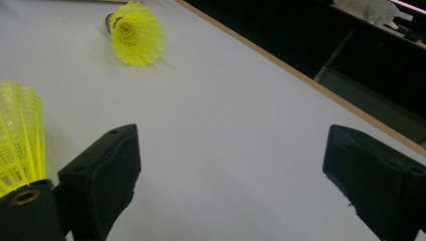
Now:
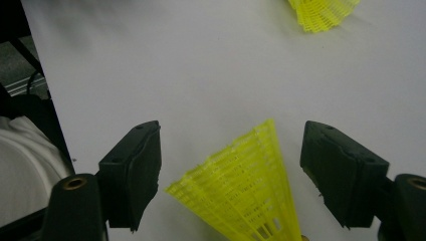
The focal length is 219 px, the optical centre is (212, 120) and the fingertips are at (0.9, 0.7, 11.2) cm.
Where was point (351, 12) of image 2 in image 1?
[160, 56]
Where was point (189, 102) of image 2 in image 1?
out of view
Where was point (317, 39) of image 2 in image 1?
[136, 71]
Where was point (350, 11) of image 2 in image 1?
[159, 55]
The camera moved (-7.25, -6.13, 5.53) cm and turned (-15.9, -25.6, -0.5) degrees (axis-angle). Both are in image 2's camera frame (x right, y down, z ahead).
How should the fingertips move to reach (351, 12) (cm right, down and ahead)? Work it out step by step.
Match in image 1: (160, 56)
Lens distortion: small
With the camera's turn undone = (160, 56) rotated by (15.9, 25.6, 0.5) degrees = (261, -18)
Shift in x = 261 − 351 = -90 px
Pixels from centre = 261 − 212 = 49 px
Depth = (focal length × move right − pixels from centre × move ahead) / shift = (219 × (-7.25) − 49 × 5.53) / (-90) = (-1587.75 − 270.97) / (-90) = -1858.72 / (-90) = 20.7 cm
Right of the camera = (x − centre x) × depth / focal length = (351 − 212) × 20.7 / 219 = 13.1 cm
Down from the camera = (y − centre y) × depth / focal length = (12 − 120) × 20.7 / 219 = -10.2 cm
From the fingertips = (right, down, depth) − fingertips = (13.1, -10.2, 20.7) − (0.9, 0.7, 11.2) = (12.2, -10.9, 9.5) cm
Between the fingers? no
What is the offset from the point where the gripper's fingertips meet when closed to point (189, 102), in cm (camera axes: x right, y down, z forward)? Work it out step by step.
Match in image 1: out of view, so can't triangulate
Depth by eye ≈ 16.7 cm
Right of the camera = (x − centre x) × depth / focal length = (189 − 212) × 16.7 / 219 = -1.8 cm
Down from the camera = (y − centre y) × depth / focal length = (102 − 120) × 16.7 / 219 = -1.4 cm
From the fingertips = (right, down, depth) − fingertips = (-1.8, -1.4, 16.7) − (0.9, 0.7, 11.2) = (-2.7, -2.1, 5.5) cm
Between the fingers? no
